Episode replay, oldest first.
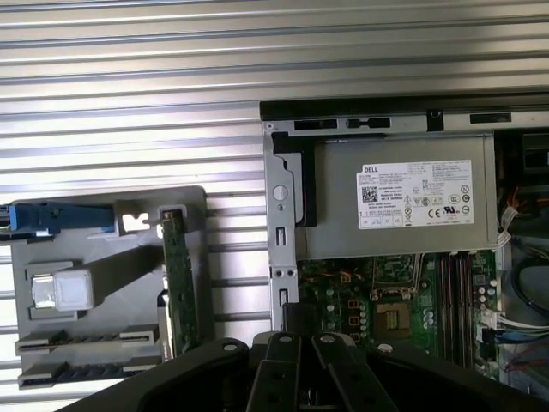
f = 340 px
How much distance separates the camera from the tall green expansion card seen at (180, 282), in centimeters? 32.4 cm
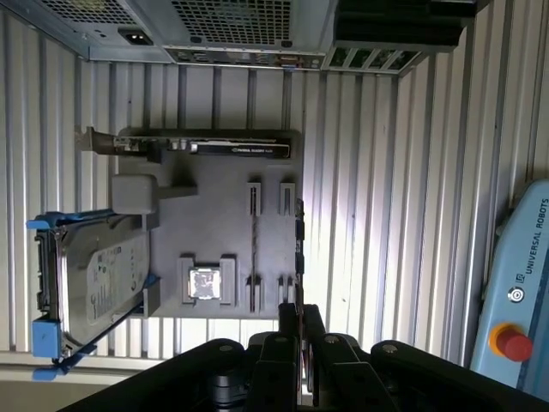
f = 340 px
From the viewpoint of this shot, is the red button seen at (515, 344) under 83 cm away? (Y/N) Y
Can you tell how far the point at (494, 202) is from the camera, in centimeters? 38.6 cm
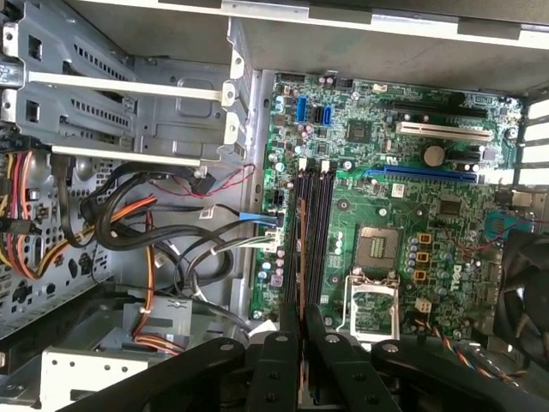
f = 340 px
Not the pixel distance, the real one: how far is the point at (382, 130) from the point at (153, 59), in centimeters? 23.2 cm
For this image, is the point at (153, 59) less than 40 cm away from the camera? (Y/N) Y
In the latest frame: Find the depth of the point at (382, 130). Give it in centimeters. 32.4 cm
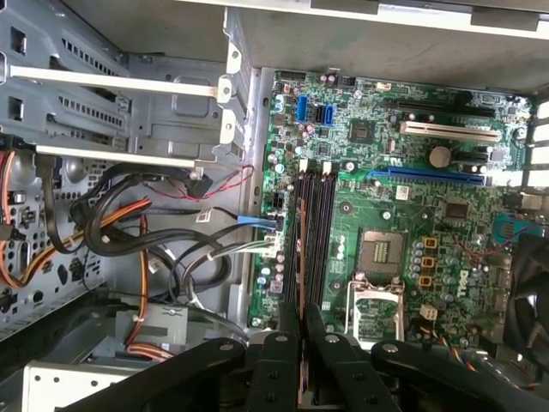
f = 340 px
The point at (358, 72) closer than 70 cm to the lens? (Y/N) Y
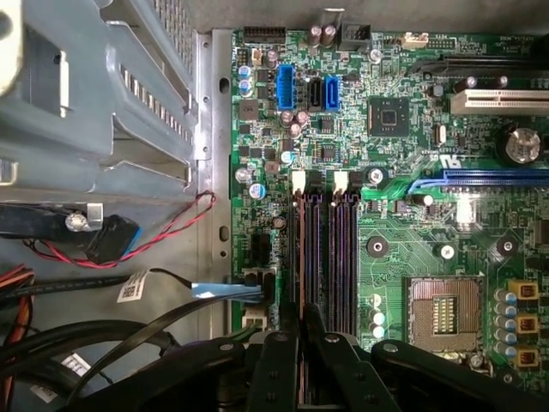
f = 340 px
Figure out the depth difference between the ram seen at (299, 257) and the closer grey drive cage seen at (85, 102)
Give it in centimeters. 11.2 cm
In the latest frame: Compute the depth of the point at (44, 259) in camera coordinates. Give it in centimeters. 19.0 cm
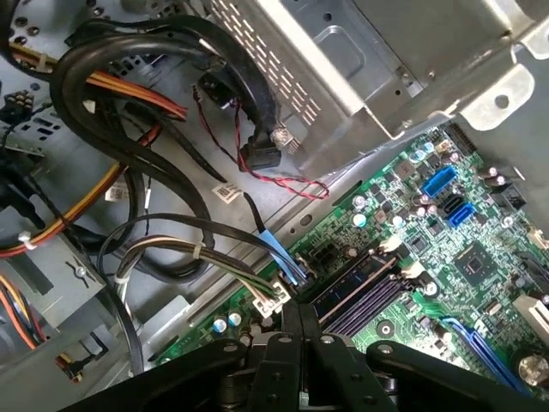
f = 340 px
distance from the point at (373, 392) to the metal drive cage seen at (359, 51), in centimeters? 21.4 cm
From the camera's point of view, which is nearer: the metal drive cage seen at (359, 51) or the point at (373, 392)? the point at (373, 392)
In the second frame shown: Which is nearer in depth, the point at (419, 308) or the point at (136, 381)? the point at (136, 381)
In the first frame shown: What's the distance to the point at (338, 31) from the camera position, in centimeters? 37.1 cm
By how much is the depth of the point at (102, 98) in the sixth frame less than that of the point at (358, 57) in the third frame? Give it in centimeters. 10.5 cm
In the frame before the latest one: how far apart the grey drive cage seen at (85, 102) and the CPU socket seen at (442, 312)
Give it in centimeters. 19.6 cm
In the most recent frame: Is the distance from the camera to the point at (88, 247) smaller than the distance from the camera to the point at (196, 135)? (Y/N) Y
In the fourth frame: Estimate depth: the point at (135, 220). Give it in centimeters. 31.8 cm
